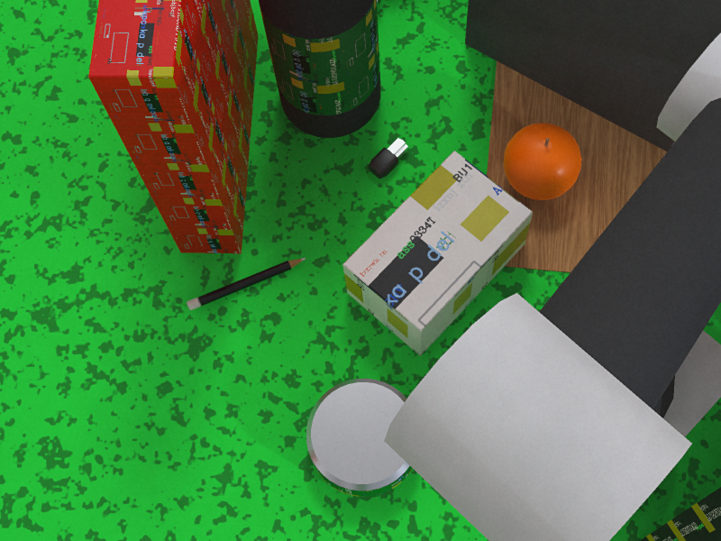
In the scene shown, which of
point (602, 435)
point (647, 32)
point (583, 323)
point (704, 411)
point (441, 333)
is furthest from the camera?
point (441, 333)

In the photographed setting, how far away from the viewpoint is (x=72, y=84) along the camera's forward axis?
3.230ft

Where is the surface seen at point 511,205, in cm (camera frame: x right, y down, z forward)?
(11.5, -5.0, 85.1)

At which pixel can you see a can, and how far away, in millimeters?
(356, 437), 826 millimeters

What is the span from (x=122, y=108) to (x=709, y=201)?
0.355 m

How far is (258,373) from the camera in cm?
88.3

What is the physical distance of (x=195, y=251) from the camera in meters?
0.917

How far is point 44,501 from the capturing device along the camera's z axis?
33.64 inches

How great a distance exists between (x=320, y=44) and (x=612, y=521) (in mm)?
470

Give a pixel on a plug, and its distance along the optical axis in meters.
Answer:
[387,159], 0.930 meters

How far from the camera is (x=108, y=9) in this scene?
67.4 cm

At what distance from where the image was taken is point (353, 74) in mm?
870

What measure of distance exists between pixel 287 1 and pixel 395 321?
25.3cm

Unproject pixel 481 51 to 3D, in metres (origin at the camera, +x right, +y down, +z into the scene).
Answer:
(0.106, -0.191, 0.974)

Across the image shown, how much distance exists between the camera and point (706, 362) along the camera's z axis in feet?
2.111

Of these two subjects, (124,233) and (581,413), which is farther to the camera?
(124,233)

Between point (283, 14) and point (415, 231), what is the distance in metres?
0.189

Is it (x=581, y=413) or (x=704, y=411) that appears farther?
(x=704, y=411)

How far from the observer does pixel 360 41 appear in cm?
83.7
